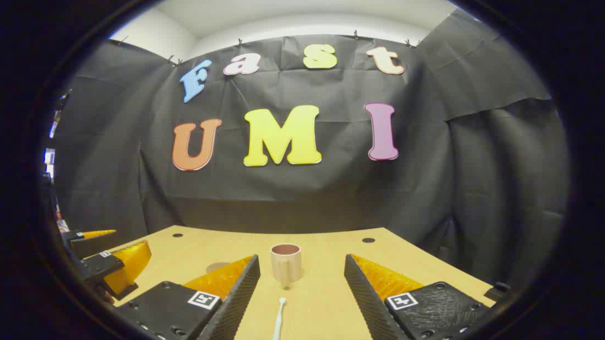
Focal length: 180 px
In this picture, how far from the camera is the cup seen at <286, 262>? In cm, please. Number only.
33.8
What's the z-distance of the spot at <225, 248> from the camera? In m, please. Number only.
0.544
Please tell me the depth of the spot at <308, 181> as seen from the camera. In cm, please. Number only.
75.4
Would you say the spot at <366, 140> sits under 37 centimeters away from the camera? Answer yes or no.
no
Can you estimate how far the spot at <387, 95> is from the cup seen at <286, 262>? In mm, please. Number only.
910
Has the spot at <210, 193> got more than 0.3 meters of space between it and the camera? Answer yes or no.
yes
